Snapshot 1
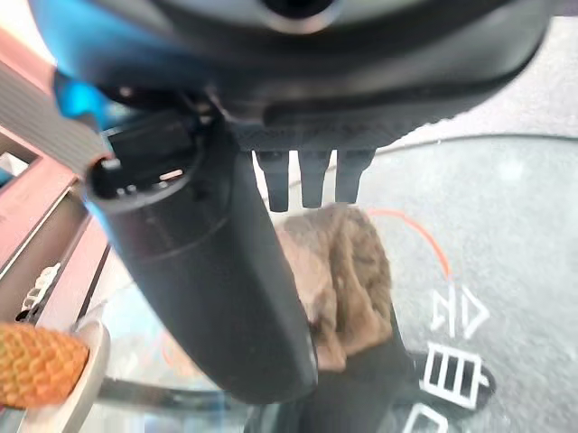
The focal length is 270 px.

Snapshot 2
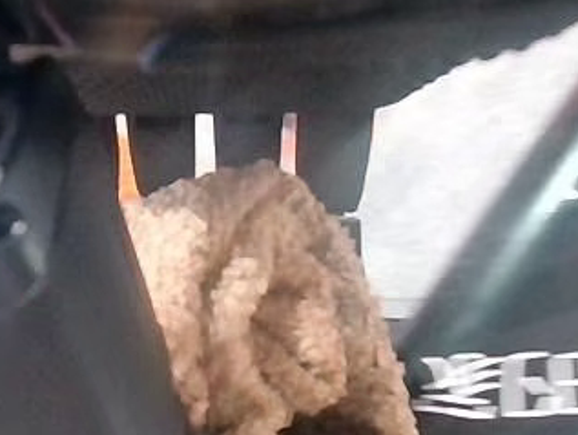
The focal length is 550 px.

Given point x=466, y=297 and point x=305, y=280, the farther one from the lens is point x=466, y=297.
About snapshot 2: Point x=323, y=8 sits 5.6cm from the camera.
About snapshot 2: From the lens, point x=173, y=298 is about 8.4cm away.
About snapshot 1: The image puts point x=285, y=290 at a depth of 8.1cm.
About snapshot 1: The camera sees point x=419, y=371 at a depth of 14.3cm.
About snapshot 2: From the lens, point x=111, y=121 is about 7.8cm away.
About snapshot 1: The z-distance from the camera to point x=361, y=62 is 4.4cm.
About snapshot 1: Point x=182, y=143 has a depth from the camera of 5.5cm.
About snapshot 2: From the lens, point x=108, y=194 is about 6.5cm away.
